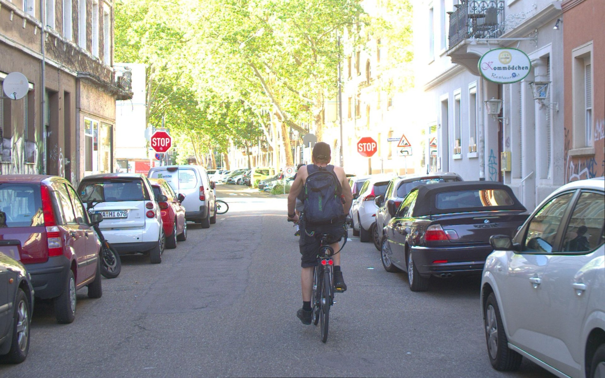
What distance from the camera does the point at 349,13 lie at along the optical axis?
68.7 meters

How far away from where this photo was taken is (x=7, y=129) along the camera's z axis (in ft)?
79.9

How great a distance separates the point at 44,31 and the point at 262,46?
38390mm

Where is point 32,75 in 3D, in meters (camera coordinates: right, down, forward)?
(-6.03, -2.47, 24.35)

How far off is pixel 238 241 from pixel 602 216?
17.4m

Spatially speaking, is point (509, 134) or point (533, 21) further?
point (509, 134)

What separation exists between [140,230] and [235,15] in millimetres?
49868

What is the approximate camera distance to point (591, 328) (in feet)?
20.0

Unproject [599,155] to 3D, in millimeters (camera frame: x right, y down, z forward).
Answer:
(5270, -524, 19052)

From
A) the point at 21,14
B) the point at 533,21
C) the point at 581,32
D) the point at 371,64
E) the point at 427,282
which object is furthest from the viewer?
the point at 371,64

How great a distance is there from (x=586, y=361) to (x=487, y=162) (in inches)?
951

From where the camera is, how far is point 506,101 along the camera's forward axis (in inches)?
1017

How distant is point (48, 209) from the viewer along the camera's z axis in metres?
10.6

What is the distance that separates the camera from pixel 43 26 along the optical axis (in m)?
28.0

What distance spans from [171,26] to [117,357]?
62.3 meters

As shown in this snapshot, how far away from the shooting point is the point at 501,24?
26654mm

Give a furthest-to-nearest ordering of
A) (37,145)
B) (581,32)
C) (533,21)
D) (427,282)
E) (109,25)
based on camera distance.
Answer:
(109,25), (37,145), (533,21), (581,32), (427,282)

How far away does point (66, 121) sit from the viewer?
103ft

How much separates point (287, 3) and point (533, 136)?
129 feet

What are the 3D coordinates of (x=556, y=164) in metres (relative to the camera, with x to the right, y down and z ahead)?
(5.42, -0.44, 22.87)

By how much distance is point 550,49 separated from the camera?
2272 centimetres

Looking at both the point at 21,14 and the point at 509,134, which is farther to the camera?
the point at 509,134

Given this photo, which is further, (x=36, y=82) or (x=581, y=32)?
(x=36, y=82)
